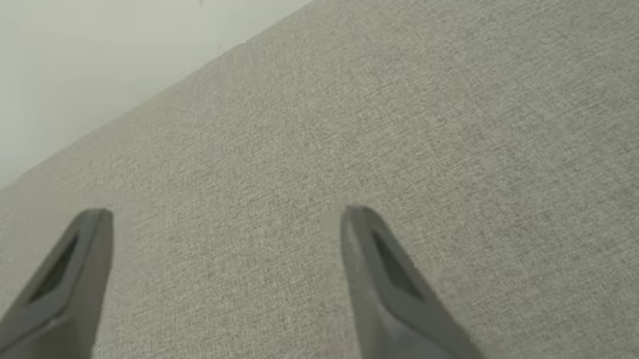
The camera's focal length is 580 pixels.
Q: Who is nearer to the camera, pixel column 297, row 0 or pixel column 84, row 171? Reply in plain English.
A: Pretty sure it's pixel column 84, row 171.
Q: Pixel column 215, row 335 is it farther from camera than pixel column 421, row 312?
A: yes
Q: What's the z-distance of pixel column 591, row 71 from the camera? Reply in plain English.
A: It's 9.1 in away.
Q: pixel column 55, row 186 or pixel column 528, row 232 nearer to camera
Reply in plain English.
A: That's pixel column 528, row 232.
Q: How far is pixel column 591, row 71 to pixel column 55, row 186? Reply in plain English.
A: I'd say 12.7 in.
